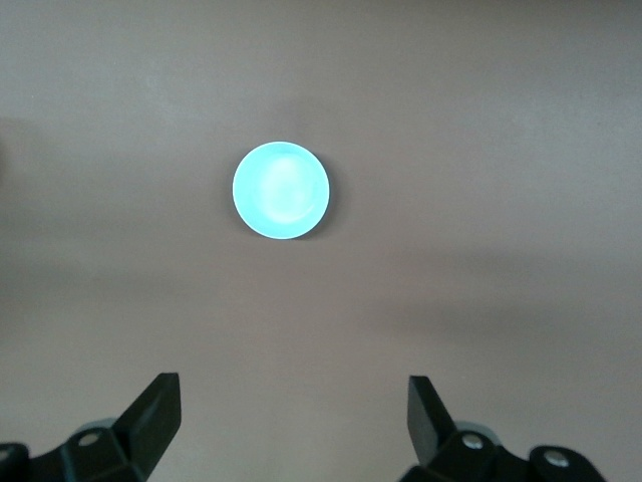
[request] Which of these two is further from the camera: the spot at pixel [432, 390], the blue bowl located at [281, 190]?
[reply] The blue bowl located at [281, 190]
[request] the depth at the spot at pixel [382, 33]? Roughly is fine. Spell it out.
[reply] Forty-eight centimetres
[request] How far is the spot at pixel [482, 408] from where the picture was taken? Roughly is fine. Spell it out.
[reply] Fifty-seven centimetres
